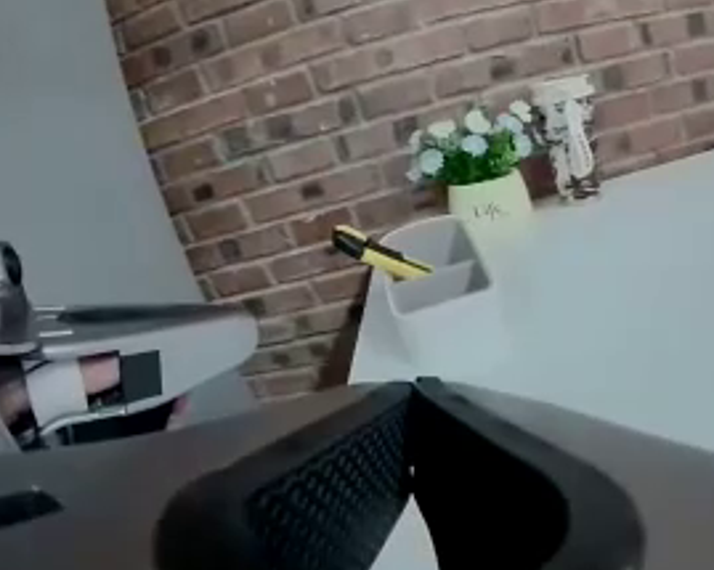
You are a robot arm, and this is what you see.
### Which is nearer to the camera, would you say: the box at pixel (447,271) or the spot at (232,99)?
the box at pixel (447,271)

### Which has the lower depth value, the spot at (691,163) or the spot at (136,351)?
the spot at (136,351)

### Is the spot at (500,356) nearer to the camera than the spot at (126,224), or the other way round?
the spot at (500,356)

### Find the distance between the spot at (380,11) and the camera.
approximately 50.3 cm

